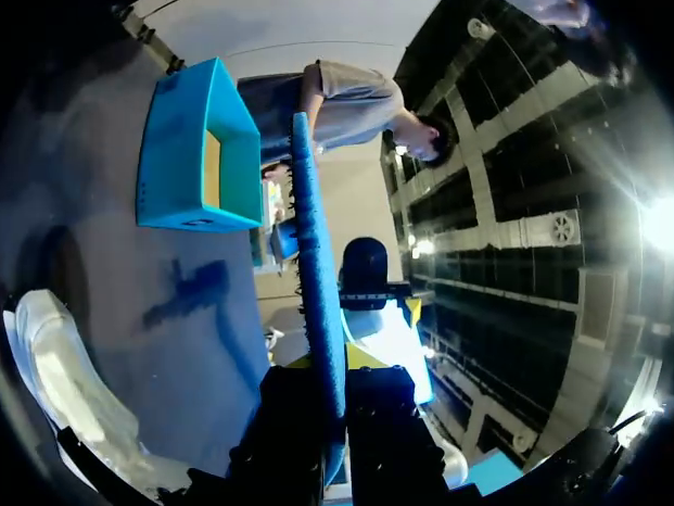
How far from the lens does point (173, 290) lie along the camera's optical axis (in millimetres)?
360

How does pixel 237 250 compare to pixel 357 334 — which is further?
pixel 237 250

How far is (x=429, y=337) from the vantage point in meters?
5.811

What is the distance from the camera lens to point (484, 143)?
331.8 centimetres

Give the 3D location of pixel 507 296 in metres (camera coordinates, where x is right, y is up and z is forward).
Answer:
(3.257, -0.829, 3.453)

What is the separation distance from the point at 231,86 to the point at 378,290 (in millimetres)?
503

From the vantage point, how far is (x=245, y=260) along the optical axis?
851 millimetres

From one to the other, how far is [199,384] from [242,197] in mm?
516

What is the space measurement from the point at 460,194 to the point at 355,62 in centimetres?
382.0

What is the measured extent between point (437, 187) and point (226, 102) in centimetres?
530.3

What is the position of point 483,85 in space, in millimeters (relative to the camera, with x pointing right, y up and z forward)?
(2796, 3238, 2828)

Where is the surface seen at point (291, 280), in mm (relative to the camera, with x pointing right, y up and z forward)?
(-467, -283, 2315)

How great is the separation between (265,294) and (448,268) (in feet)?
14.269

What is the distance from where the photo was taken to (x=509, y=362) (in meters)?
3.280

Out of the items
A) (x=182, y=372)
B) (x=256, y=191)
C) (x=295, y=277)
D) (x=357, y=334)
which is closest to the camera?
(x=182, y=372)

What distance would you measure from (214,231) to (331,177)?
2.137 meters

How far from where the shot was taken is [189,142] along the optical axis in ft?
0.860

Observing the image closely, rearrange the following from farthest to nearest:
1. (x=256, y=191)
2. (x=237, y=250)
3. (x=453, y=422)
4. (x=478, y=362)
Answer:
(x=453, y=422)
(x=478, y=362)
(x=237, y=250)
(x=256, y=191)

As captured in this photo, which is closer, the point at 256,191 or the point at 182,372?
the point at 182,372

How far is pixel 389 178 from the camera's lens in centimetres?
631.2

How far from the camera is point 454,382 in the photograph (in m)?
4.724

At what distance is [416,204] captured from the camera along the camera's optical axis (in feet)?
19.144

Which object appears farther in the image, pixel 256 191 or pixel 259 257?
pixel 259 257
